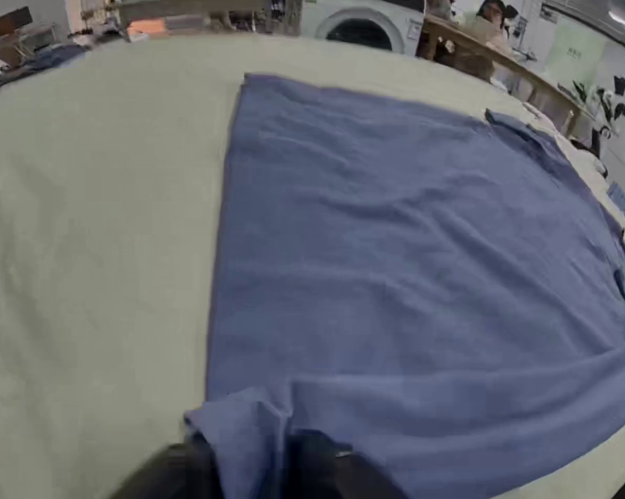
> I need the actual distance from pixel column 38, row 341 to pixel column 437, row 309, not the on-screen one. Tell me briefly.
Around 23.4 centimeters, point to point.
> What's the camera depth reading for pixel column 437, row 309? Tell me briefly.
Estimated at 17.9 centimeters.
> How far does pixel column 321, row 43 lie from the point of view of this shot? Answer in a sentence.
I'd estimate 65.1 centimeters.
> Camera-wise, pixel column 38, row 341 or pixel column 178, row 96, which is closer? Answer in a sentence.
That's pixel column 38, row 341.
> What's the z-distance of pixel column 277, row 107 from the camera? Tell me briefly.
Roughly 30.5 centimeters from the viewpoint.
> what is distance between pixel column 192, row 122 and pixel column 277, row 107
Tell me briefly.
Estimated: 9.4 centimeters.
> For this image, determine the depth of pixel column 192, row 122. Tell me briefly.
26.1 centimeters.
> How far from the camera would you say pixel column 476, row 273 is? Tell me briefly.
20.3 centimeters or so.
